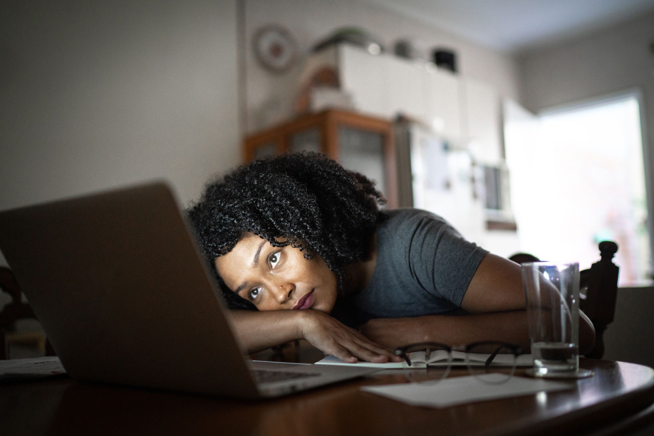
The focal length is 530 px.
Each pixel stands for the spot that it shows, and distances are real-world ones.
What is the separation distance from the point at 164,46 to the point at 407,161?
4.95 feet

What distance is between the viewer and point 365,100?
10.7ft

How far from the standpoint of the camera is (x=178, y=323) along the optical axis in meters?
0.50

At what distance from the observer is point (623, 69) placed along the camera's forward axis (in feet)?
14.9

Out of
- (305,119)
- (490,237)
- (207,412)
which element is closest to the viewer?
(207,412)

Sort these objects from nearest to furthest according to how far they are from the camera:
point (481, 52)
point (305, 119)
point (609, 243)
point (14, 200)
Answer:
point (609, 243)
point (14, 200)
point (305, 119)
point (481, 52)

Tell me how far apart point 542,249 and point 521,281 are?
436cm

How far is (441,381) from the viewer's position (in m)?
0.55

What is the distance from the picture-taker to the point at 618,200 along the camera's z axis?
4.64 metres

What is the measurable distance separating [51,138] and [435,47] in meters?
3.13

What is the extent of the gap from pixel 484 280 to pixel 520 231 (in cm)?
397

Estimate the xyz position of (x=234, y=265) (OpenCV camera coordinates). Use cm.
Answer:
(-18, 9, 102)

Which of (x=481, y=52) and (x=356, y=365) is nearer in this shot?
(x=356, y=365)

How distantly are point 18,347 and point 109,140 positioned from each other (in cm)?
105

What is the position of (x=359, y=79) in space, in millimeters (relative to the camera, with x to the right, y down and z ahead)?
(197, -848, 3215)

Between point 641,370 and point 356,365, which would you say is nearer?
point 641,370

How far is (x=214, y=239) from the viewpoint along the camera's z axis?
3.36ft

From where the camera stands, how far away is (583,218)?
4.88 meters

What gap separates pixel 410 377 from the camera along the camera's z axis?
1.97 ft

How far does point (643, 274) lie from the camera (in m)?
4.41

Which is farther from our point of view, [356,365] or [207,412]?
[356,365]

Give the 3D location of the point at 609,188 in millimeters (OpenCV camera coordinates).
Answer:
(2533, -266, 4715)

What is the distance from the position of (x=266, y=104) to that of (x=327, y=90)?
19.2 inches
